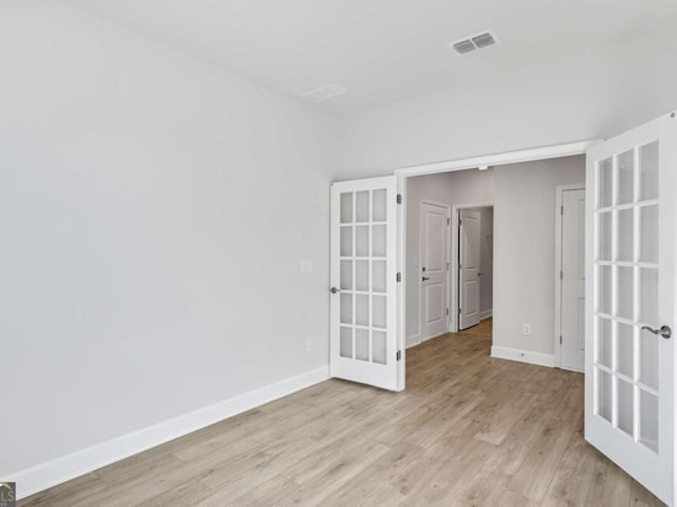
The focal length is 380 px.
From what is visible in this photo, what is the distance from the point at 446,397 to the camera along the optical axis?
145 inches

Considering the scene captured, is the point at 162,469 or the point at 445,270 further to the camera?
the point at 445,270

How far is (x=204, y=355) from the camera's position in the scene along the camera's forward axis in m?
3.05

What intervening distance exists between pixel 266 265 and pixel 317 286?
0.77 metres

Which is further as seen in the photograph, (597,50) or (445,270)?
(445,270)

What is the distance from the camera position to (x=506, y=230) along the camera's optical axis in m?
5.06

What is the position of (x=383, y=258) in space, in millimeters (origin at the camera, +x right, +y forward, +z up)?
(463, 3896, -51)

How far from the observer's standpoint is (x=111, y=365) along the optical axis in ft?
8.25

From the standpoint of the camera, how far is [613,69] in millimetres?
2750

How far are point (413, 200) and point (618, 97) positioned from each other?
3.12m

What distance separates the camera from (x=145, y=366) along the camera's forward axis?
269 centimetres

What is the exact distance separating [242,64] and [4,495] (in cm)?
322

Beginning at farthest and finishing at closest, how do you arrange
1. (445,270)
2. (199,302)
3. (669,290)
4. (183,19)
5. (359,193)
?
(445,270) > (359,193) > (199,302) > (183,19) > (669,290)

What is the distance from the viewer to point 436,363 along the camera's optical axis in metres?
4.78

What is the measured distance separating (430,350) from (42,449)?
4439 millimetres

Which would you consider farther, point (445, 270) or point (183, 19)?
point (445, 270)

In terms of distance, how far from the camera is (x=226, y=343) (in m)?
3.21

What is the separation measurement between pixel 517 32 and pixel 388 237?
196 centimetres

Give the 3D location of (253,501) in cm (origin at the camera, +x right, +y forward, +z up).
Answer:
(-47, 211, -138)

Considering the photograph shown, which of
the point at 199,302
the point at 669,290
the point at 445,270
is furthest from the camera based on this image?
the point at 445,270

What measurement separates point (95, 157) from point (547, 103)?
3.32 meters

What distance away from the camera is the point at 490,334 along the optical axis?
21.3 feet

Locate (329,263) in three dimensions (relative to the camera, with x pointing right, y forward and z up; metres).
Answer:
(-0.10, 4.27, -0.11)
